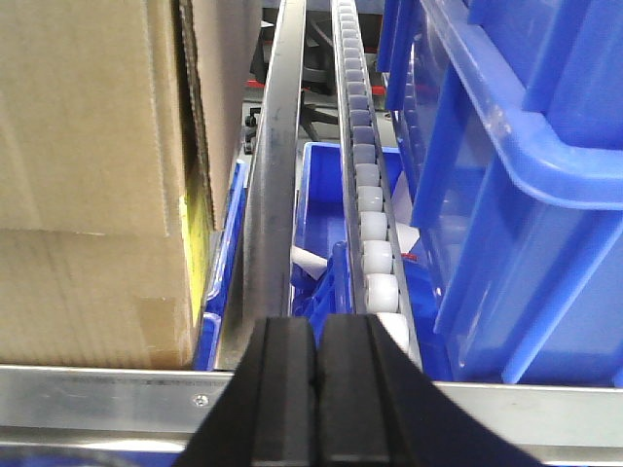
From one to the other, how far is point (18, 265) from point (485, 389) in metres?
0.246

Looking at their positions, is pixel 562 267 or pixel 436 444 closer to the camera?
pixel 436 444

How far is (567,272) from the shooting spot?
0.699 ft

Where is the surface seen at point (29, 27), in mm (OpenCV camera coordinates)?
(-84, -57, 146)

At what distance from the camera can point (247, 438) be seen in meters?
0.073

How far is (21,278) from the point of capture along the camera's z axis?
0.217m

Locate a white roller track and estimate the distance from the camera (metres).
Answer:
[375,244], 0.387 metres

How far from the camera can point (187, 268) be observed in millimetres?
219

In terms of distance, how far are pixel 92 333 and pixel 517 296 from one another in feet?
0.685

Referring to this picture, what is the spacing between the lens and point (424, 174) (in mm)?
331

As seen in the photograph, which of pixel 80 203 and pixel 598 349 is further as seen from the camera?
pixel 598 349

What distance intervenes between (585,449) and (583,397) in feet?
0.219

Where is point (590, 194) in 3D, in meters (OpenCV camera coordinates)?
(0.098, -0.008, 0.170)

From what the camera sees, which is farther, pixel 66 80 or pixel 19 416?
pixel 19 416

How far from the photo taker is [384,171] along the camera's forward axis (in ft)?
1.535

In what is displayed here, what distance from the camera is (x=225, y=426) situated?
0.246ft

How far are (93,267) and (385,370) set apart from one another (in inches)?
6.55

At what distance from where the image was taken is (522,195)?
209 millimetres
